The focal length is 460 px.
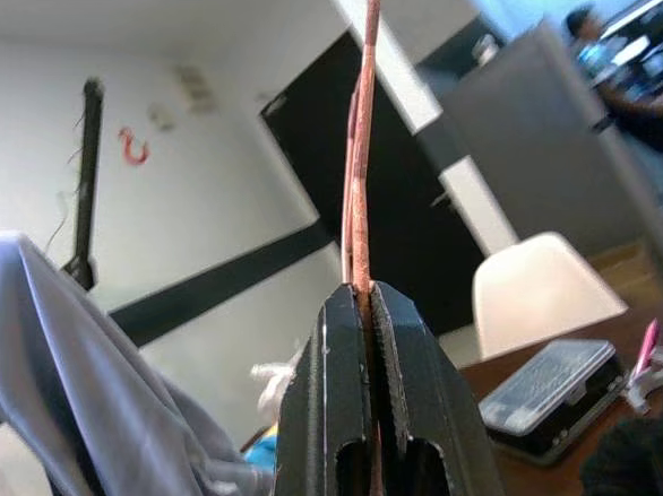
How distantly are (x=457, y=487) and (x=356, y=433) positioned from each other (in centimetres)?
1.5

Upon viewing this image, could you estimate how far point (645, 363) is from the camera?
1.692 ft

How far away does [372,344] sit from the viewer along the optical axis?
0.092 metres

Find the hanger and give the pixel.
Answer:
(360, 122)

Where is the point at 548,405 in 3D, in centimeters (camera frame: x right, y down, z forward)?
(23.1, 16.8, 49.4)

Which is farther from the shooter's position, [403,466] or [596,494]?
[596,494]

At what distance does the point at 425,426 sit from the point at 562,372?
53.0 cm

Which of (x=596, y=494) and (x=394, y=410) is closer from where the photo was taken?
(x=394, y=410)

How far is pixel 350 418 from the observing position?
6.8cm

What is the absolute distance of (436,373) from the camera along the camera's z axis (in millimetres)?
77

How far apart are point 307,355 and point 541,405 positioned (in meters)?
0.497

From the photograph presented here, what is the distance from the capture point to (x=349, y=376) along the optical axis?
0.074 metres

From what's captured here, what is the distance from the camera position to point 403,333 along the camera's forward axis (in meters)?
0.083

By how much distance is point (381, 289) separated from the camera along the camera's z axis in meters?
0.100

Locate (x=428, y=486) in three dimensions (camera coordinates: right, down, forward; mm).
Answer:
(14, 35, 67)

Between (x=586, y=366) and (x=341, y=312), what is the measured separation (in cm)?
52.4

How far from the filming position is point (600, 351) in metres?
0.522
